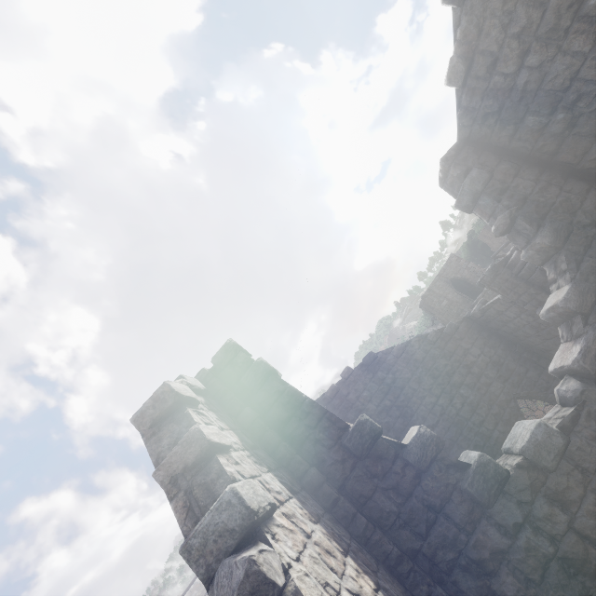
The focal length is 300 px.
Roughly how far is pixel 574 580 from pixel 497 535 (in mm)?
974

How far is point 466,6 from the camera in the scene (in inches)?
225

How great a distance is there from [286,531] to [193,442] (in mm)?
1464

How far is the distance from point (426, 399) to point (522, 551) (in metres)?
9.73

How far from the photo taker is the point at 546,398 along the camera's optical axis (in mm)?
12992

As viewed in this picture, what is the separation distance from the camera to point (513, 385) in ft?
43.7

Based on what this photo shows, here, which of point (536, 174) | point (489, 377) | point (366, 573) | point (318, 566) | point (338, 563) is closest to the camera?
point (318, 566)

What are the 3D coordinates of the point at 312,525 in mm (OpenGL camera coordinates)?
(188, -2967, -3883)

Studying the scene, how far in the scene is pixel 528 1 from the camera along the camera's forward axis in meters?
5.16

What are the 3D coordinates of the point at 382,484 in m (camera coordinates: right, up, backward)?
(1.46, -3.23, -5.16)

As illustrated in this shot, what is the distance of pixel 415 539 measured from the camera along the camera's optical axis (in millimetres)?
4758

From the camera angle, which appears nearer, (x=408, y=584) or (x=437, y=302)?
(x=408, y=584)

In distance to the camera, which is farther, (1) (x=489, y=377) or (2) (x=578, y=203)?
(1) (x=489, y=377)

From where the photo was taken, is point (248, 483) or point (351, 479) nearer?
point (248, 483)

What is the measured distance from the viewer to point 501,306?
40.6ft

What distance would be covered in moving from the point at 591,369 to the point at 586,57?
5.46 metres

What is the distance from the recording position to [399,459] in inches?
207

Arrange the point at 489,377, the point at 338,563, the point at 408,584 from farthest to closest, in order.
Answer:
the point at 489,377
the point at 408,584
the point at 338,563

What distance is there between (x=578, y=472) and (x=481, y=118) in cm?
741

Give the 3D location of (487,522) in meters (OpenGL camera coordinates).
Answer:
(2.95, -3.50, -4.64)

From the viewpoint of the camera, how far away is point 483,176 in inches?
284

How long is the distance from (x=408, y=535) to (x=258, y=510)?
3335 millimetres

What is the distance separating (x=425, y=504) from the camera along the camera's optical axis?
4.91m
